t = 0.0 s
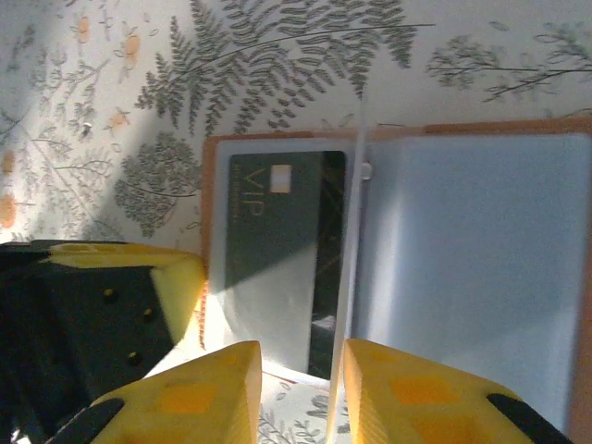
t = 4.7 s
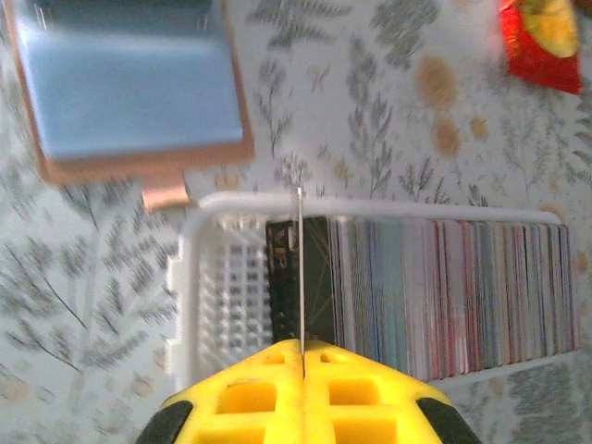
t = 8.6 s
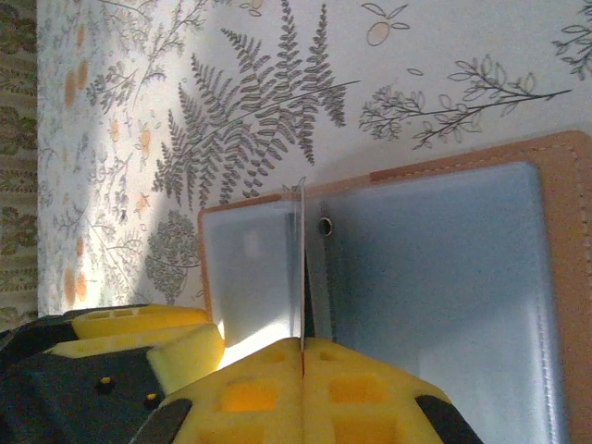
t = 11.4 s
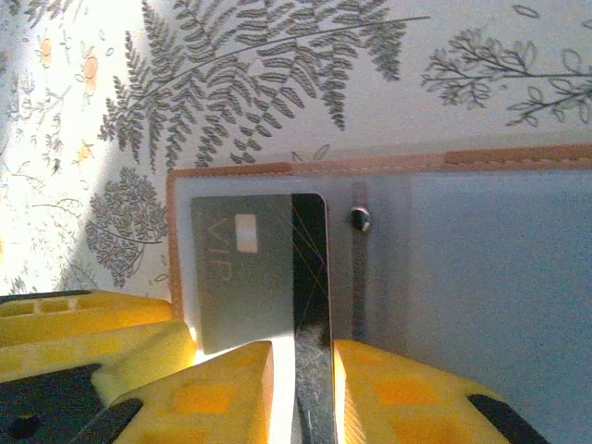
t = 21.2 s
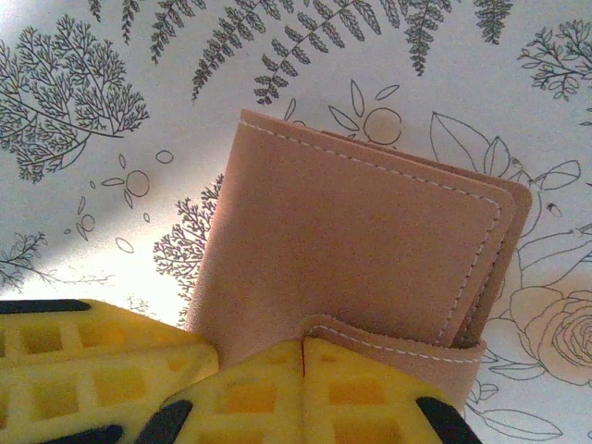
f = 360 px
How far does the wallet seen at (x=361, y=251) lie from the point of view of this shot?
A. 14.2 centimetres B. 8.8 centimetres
B. 8.8 centimetres
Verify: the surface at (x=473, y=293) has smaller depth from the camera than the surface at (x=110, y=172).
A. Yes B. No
A. Yes
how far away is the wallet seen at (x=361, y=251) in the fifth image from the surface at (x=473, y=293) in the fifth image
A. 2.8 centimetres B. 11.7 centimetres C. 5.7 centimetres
A. 2.8 centimetres
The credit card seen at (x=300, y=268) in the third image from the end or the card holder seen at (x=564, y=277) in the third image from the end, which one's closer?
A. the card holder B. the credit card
A. the card holder
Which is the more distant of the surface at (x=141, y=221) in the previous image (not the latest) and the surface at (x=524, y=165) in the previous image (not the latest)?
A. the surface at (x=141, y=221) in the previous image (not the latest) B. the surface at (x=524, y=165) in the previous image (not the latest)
A. the surface at (x=141, y=221) in the previous image (not the latest)
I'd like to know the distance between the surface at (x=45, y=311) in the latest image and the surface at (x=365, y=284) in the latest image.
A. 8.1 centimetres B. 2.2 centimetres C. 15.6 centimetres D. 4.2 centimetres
A. 8.1 centimetres
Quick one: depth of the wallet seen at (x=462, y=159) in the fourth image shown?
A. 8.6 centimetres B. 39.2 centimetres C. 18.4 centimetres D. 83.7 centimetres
A. 8.6 centimetres
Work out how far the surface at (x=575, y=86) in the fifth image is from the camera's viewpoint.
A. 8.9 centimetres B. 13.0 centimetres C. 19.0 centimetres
A. 8.9 centimetres
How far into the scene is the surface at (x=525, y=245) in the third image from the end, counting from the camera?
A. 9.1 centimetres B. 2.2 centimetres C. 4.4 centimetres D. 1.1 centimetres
A. 9.1 centimetres
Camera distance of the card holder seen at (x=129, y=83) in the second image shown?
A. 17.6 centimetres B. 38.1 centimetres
A. 17.6 centimetres
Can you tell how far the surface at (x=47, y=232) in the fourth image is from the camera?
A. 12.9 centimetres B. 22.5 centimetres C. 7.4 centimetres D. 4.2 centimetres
B. 22.5 centimetres
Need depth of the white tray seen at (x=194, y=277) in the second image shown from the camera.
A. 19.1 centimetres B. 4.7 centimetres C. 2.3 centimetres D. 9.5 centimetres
A. 19.1 centimetres
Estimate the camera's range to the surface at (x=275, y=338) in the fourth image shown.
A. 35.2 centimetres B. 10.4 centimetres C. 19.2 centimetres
B. 10.4 centimetres
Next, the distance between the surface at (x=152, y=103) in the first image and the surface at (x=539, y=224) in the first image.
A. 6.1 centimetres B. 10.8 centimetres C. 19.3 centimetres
C. 19.3 centimetres
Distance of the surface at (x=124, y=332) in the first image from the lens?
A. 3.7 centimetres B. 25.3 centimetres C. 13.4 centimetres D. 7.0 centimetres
C. 13.4 centimetres
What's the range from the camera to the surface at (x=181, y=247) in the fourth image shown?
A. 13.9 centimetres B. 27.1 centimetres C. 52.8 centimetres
A. 13.9 centimetres
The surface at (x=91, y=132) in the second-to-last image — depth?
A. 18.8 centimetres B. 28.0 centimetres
A. 18.8 centimetres
